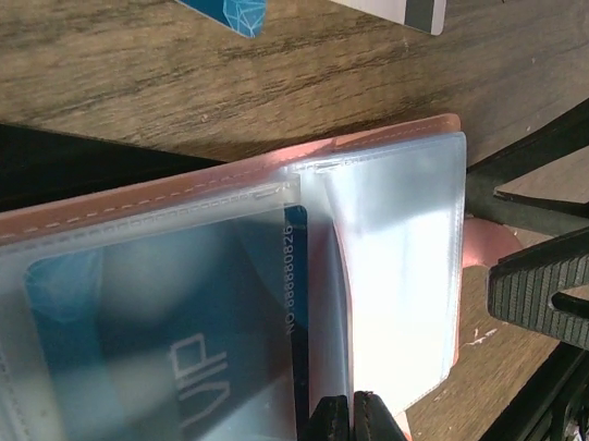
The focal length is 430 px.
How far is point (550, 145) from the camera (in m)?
0.15
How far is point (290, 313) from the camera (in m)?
0.11
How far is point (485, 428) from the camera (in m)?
0.25
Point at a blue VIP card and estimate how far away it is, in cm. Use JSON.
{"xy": [173, 332], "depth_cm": 8.6}
